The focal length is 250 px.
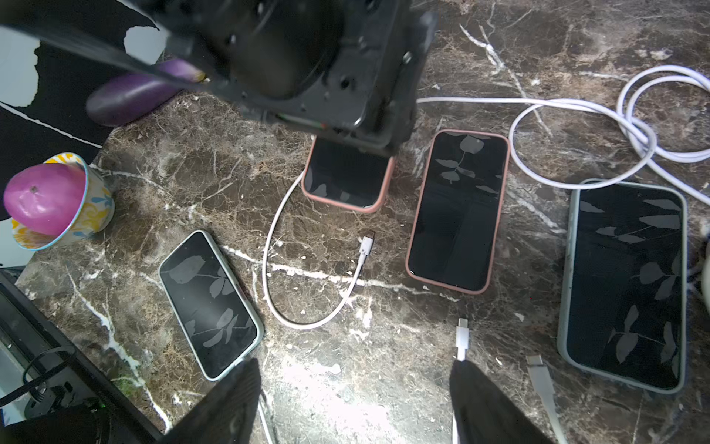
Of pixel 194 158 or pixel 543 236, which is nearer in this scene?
pixel 543 236

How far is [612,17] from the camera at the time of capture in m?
0.26

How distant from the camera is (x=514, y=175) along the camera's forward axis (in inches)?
9.77

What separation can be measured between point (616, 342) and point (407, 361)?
159 millimetres

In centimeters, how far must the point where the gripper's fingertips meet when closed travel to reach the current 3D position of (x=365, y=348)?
15.4

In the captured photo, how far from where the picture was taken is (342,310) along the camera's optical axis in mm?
251

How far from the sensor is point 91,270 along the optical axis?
33.7cm

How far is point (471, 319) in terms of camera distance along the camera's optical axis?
0.22m

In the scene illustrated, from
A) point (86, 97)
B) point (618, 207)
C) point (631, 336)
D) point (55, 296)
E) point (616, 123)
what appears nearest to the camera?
point (631, 336)

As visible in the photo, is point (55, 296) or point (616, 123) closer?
point (616, 123)

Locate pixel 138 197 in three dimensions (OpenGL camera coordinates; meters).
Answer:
(-0.300, 0.041, -0.352)

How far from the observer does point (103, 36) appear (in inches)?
15.26

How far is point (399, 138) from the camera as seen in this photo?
0.377 feet

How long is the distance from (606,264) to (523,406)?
0.418ft

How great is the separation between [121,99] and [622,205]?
596mm

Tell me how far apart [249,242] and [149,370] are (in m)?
0.17

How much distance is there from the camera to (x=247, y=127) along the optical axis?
33.9cm

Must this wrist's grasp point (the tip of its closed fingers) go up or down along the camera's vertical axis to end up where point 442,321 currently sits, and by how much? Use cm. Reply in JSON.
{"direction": "down", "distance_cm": 3.0}

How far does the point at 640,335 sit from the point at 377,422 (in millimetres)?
216

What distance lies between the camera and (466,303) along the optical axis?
227 mm

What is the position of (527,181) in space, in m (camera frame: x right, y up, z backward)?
(0.172, 0.042, -0.242)

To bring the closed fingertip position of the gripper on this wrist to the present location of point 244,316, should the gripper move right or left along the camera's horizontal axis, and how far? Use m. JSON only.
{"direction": "left", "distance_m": 0.113}

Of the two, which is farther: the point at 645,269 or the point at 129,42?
the point at 129,42

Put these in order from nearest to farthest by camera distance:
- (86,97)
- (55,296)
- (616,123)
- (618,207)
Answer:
(618,207) < (616,123) < (55,296) < (86,97)

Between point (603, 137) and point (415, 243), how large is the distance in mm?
201

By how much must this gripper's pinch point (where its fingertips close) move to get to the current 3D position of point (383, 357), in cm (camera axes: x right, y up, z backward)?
(3.0, -6.2, -13.7)

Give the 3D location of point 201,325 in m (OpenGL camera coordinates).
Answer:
(-0.163, -0.100, -0.272)
